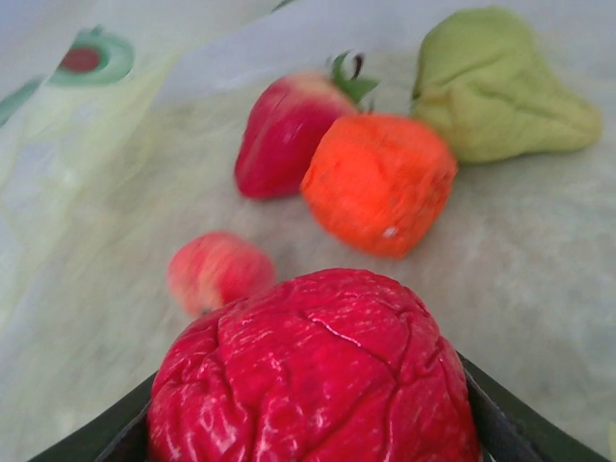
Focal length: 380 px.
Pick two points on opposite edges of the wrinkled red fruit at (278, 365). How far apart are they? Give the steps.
Physical span ≈ 5.3 cm
Opposite edges: (162, 365), (461, 365)
Span in pixels = 461 - 162 = 299 px
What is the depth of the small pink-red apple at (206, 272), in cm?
15.0
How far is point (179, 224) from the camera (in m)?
0.210
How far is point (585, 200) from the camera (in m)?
0.168
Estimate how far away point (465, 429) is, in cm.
6.1
